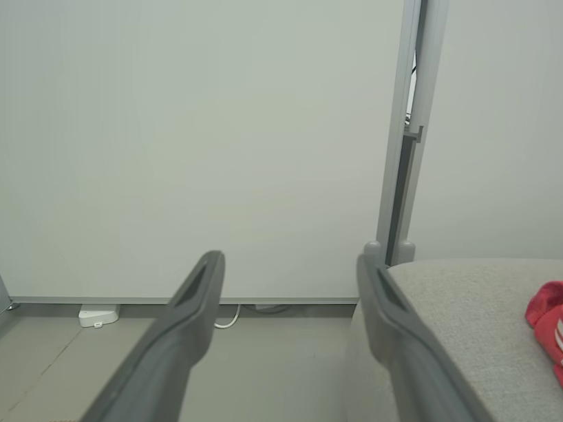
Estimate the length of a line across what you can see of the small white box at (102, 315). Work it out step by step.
Physical span ~ 10.0 cm
Edge pixels: (78, 315), (118, 315)
Span in pixels = 118 - 78 = 40 px
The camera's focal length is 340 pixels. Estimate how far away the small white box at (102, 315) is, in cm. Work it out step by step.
Depth = focal length * physical span / span in pixels = 340 * 10.0 / 40 = 85.0 cm
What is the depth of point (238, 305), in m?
0.95
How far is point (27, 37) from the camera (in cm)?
60.6
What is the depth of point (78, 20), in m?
0.59
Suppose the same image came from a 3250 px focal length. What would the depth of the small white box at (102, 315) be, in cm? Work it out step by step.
Depth = focal length * physical span / span in pixels = 3250 * 10.0 / 40 = 812.5 cm
